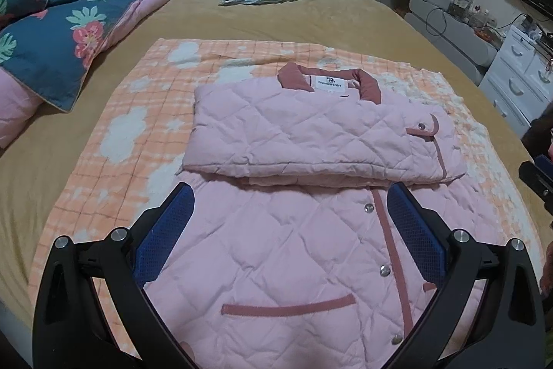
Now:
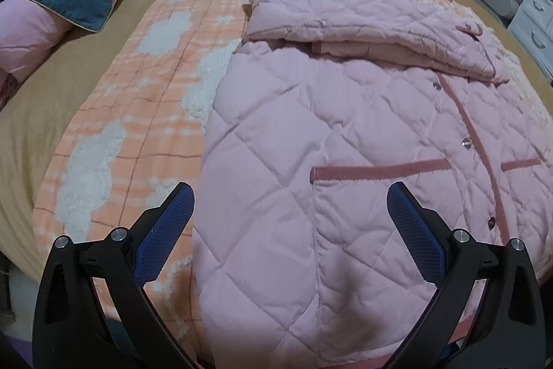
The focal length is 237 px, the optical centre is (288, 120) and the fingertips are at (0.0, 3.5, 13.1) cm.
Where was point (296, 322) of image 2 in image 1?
out of view
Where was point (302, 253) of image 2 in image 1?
[214, 358]
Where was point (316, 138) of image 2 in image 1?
[228, 281]
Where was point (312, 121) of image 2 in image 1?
[227, 264]
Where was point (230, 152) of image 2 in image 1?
[164, 287]
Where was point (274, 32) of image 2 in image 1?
[205, 167]
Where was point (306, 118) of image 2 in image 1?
[223, 261]
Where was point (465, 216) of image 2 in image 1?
[362, 341]
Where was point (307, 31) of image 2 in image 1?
[235, 168]
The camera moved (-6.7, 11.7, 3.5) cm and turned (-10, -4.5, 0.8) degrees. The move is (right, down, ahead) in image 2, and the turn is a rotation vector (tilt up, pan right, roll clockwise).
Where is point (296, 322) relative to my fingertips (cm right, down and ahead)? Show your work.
In image 1: out of view, so can't triangulate
Depth by eye ≈ 11.7 cm
Right of the camera ≈ 0.5 cm
Down from the camera ≈ 13.7 cm
Offset = (right, down, depth) − fingertips = (0.5, 13.7, 11.7) − (0.0, 3.5, 13.1) = (0.5, 10.2, -1.4) cm
Between the fingers? no
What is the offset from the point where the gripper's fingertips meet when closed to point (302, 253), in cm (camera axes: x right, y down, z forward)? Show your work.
In image 1: (214, 358)
Lens distortion: too large to triangulate
Depth by eye ≈ 14.1 cm
Right of the camera ≈ 0.9 cm
Down from the camera ≈ 8.9 cm
Offset = (right, down, depth) − fingertips = (0.9, 8.9, 14.1) − (0.0, 3.5, 13.1) = (0.9, 5.4, 1.0) cm
Between the fingers? no
